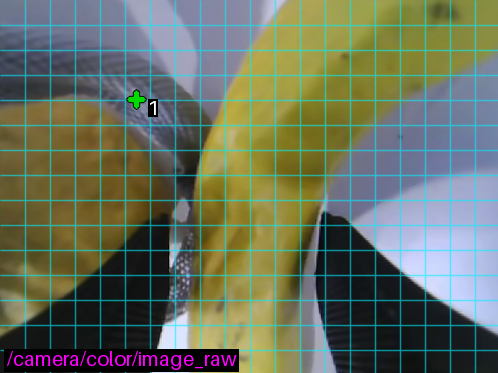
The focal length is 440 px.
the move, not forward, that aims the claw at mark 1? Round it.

left by 3 cm and up by 3 cm

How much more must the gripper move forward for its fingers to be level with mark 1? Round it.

3 cm

